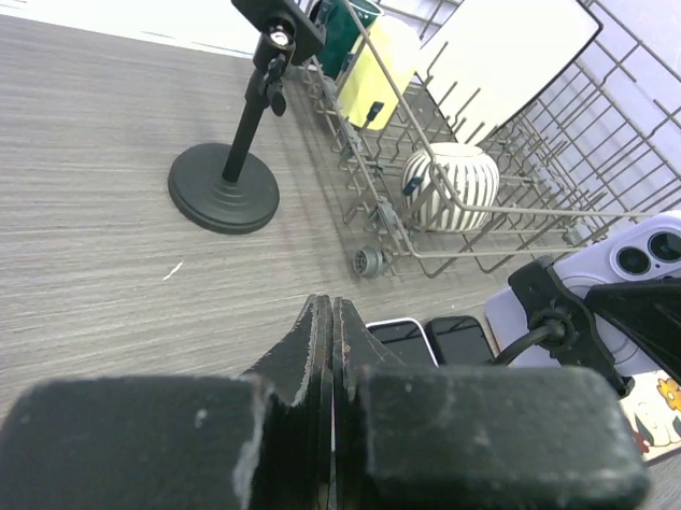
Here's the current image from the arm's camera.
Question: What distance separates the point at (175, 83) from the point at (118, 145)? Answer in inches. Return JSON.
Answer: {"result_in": 5.0}

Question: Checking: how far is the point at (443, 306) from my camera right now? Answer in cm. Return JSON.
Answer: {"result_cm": 48.5}

